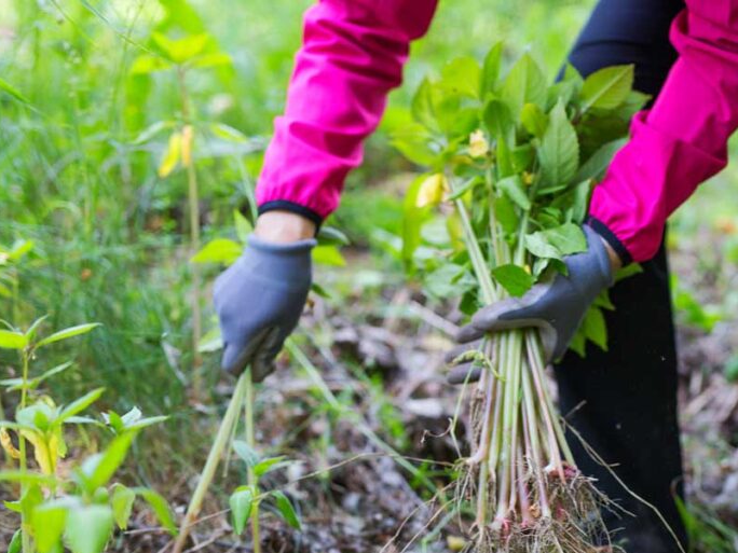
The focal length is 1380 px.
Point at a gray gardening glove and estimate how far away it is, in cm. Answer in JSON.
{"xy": [545, 305], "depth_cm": 139.3}
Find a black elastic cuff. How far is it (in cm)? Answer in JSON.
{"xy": [292, 209], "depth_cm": 148.5}
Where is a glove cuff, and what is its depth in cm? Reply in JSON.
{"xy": [279, 246], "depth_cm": 147.8}
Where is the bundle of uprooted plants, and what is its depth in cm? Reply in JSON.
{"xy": [490, 260], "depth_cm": 149.3}
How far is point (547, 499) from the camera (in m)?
1.35
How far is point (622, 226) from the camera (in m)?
1.41
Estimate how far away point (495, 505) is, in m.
1.38
